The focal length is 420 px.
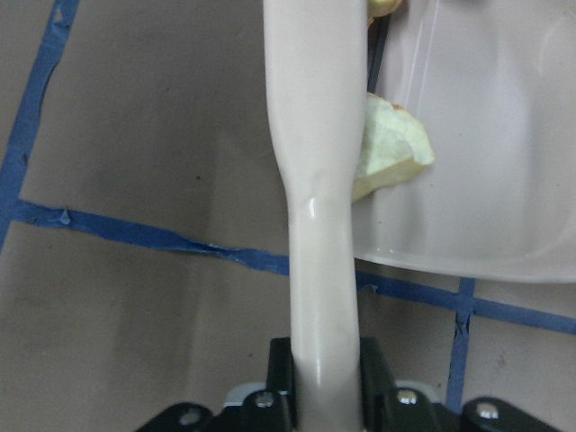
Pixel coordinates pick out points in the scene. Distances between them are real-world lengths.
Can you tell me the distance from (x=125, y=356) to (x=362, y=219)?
131mm

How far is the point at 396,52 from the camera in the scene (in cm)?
23.6

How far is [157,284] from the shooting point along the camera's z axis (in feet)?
0.630

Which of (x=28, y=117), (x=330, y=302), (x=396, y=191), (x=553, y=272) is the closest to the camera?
(x=330, y=302)

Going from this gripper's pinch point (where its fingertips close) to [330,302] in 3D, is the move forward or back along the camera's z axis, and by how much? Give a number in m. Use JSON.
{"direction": "back", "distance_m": 0.023}

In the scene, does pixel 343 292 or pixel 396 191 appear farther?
pixel 396 191

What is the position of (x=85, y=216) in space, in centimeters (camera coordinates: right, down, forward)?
(-9.2, -0.1, 18.8)

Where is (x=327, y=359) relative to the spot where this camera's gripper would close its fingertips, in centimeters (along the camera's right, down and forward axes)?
(-0.1, -1.2, -2.6)

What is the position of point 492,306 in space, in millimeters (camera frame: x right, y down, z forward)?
(116, 51, 239)

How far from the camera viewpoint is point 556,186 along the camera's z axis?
25.8 cm

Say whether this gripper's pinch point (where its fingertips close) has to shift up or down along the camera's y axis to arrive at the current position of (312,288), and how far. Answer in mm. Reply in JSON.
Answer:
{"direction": "up", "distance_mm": 34}

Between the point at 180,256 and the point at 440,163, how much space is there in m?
0.150

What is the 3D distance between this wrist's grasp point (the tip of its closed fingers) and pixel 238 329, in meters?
0.054

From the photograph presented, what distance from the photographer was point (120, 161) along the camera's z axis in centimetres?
19.5

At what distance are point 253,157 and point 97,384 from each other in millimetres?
125

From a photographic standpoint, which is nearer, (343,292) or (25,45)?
(343,292)

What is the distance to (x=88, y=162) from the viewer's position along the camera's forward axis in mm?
191

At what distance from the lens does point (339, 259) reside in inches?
5.53

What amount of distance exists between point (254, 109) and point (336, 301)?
118 millimetres

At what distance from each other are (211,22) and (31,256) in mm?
141

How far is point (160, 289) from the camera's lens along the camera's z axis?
0.630 ft

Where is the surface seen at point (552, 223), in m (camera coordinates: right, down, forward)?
(0.160, 0.004, 0.254)

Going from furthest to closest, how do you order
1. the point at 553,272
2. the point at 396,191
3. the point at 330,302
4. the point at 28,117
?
the point at 553,272 > the point at 396,191 > the point at 28,117 > the point at 330,302

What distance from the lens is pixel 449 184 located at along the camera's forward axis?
0.236 m

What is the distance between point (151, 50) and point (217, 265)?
0.110 m

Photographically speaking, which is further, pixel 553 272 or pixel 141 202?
pixel 553 272

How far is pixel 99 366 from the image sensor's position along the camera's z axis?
18.1cm
